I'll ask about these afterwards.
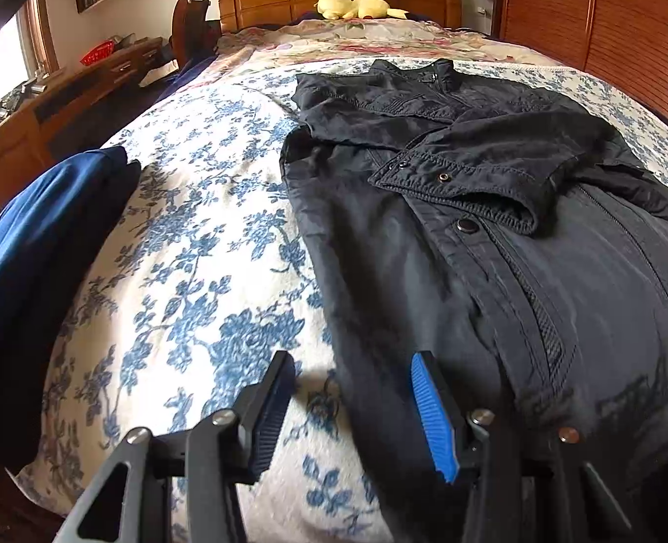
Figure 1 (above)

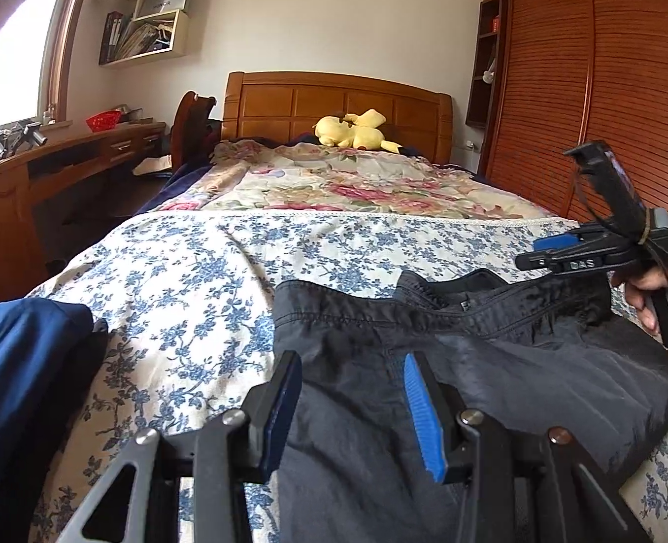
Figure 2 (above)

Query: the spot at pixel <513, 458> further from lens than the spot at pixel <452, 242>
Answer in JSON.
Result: {"estimate": false}
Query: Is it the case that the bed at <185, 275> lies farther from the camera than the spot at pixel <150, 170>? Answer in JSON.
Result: {"estimate": false}
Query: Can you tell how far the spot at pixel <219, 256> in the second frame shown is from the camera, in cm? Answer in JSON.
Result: {"estimate_cm": 48.2}
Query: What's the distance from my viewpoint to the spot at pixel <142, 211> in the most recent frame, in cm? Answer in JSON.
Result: {"estimate_cm": 72.0}
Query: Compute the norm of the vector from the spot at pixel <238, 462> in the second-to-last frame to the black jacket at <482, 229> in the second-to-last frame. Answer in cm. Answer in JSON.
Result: {"estimate_cm": 18.5}
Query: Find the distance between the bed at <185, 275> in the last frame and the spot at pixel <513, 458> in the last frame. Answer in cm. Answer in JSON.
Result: {"estimate_cm": 45.8}
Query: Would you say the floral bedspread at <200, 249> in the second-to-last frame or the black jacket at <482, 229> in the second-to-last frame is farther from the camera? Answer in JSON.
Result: {"estimate": "floral bedspread"}
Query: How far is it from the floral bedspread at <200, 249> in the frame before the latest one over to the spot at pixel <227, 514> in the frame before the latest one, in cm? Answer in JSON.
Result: {"estimate_cm": 19.4}
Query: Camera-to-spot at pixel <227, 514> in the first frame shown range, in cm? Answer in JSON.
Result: {"estimate_cm": 4.3}
